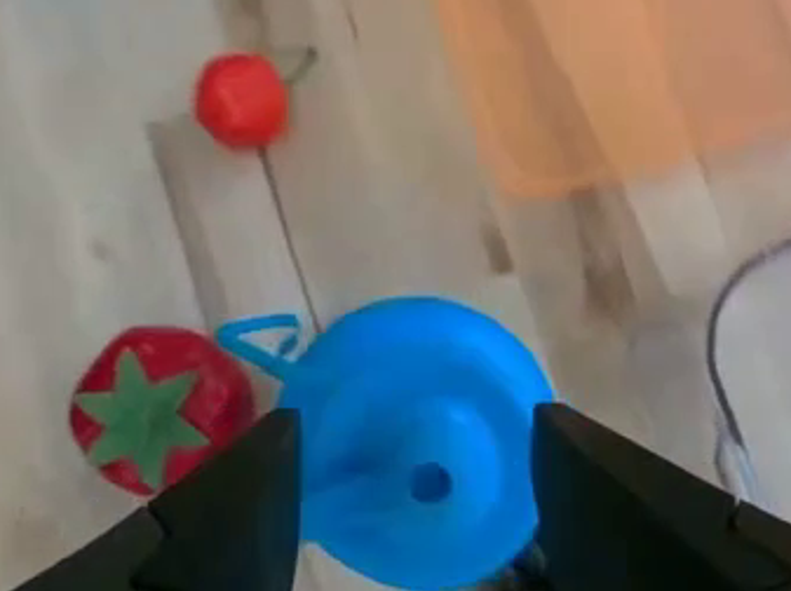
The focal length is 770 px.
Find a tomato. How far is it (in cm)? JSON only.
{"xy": [163, 402], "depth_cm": 26.4}
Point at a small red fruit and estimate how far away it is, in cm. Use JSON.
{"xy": [240, 85], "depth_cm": 29.8}
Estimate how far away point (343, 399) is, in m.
0.143
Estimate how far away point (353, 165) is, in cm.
32.8
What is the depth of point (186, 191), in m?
0.330
